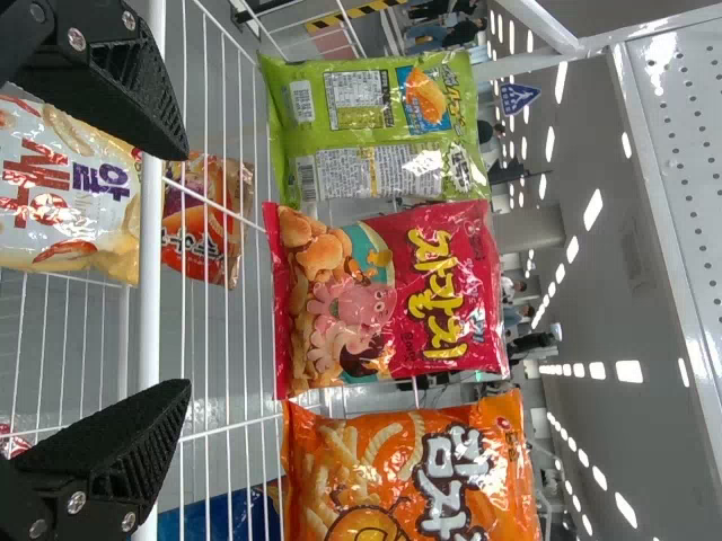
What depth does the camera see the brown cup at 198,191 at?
brown cup not visible
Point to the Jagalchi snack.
389,299
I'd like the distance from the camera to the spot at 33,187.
approximately 389 mm
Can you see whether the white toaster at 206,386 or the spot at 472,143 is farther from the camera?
not in frame
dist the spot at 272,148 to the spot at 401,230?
approximately 152 mm
